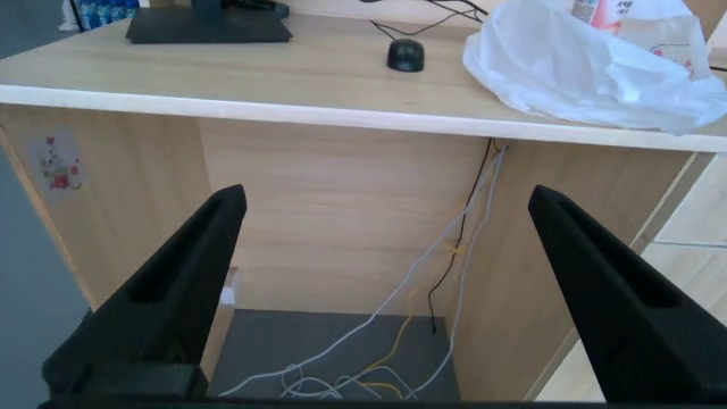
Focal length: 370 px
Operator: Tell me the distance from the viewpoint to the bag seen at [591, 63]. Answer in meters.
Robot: roughly 0.320 m
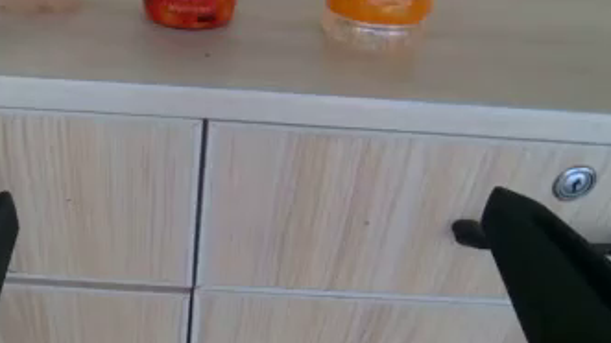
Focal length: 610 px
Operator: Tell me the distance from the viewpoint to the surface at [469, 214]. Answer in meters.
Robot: roughly 0.357 m
